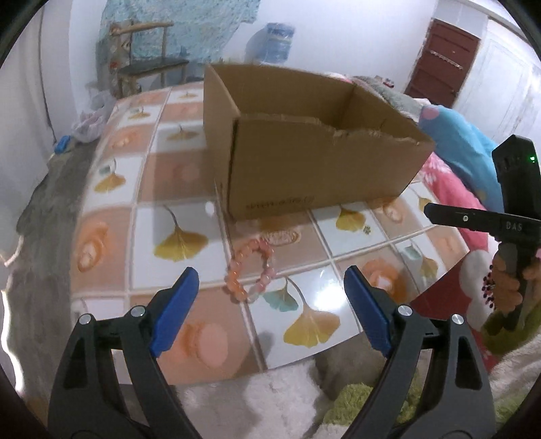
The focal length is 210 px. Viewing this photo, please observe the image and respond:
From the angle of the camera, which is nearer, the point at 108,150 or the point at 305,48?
the point at 108,150

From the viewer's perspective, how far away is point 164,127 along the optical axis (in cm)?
29.7

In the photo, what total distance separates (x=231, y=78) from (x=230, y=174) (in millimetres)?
218

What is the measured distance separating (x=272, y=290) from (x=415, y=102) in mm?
1132

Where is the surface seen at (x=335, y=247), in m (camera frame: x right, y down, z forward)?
(0.068, 0.035, 0.213)

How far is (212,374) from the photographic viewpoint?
4.51 inches

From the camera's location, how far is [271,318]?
0.154m

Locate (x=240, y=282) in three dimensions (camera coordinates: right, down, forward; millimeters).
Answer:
(-27, 58, 169)

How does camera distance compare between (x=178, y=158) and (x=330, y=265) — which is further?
(x=178, y=158)

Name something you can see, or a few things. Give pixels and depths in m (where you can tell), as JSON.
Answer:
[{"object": "cardboard box", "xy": [304, 168], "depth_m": 0.177}, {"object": "tiled table", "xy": [112, 236], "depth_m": 0.162}, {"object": "pink bead bracelet", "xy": [251, 269]}]

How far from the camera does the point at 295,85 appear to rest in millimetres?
315

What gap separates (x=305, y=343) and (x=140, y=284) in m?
0.146

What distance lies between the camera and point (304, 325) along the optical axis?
0.505 feet

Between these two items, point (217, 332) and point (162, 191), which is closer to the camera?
point (217, 332)

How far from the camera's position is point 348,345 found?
14.7cm

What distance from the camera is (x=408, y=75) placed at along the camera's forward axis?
1.947 m

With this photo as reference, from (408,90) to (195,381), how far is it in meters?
3.393

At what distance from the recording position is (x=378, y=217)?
260 millimetres
